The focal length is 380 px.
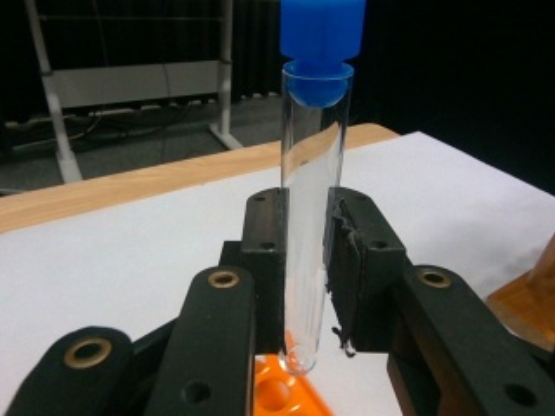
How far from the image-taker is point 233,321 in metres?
0.06

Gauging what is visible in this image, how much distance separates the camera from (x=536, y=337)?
290 mm

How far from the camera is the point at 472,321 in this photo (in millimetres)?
61

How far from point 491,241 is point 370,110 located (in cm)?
106.5

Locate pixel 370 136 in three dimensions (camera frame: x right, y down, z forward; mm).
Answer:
(161, -125, 657)

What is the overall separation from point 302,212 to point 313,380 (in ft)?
0.69

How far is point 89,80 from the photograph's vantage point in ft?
4.95

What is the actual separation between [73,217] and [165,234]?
0.309 ft

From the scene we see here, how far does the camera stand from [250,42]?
2.26m

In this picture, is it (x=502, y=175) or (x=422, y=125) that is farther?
(x=422, y=125)

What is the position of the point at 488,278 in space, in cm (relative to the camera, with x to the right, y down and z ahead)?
(19.8, 6.6, 35.6)

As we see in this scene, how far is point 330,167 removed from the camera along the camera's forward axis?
0.07 metres

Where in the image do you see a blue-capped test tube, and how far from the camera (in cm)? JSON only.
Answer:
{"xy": [311, 215], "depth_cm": 7.8}

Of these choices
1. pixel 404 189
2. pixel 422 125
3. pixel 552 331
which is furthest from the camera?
pixel 422 125

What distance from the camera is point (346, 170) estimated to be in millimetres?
500

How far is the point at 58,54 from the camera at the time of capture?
5.291 feet

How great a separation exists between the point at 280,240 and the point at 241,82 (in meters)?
2.44

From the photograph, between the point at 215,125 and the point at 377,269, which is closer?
the point at 377,269
